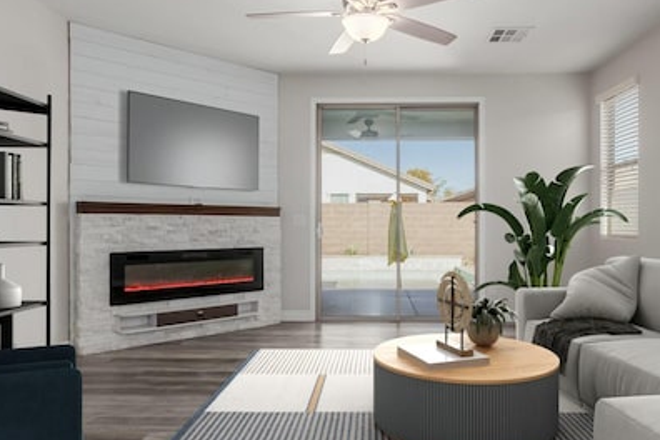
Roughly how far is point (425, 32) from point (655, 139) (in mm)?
2284

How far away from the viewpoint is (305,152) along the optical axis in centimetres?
584

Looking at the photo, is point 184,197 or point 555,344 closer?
point 555,344

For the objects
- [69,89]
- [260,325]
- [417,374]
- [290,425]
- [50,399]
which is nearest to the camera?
[50,399]

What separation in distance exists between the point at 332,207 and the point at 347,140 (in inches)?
29.6

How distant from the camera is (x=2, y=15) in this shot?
152 inches

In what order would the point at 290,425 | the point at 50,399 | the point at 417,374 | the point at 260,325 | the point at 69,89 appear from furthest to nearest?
the point at 260,325 > the point at 69,89 > the point at 290,425 > the point at 417,374 > the point at 50,399

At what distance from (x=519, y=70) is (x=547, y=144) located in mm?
832

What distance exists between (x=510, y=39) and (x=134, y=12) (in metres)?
3.09

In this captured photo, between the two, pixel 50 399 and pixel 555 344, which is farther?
pixel 555 344

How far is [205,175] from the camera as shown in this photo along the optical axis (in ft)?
17.7

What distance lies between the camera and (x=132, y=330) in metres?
4.78

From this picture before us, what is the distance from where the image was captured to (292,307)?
5.84 meters

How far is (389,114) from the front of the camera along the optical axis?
5848mm

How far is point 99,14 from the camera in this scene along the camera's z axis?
4403 millimetres

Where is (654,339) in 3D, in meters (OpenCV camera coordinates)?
(1.77, 0.65, 2.78)

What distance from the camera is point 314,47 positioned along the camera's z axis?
4.94 metres

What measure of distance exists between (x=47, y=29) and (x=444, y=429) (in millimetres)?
4090

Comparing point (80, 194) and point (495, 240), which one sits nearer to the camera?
point (80, 194)

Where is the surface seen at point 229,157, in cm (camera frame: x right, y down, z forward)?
(-99, -63, 552)

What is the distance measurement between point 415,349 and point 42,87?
11.5ft

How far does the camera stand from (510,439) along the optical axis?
227 cm

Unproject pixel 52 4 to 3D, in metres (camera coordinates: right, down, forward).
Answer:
(-2.05, -1.61, 4.24)
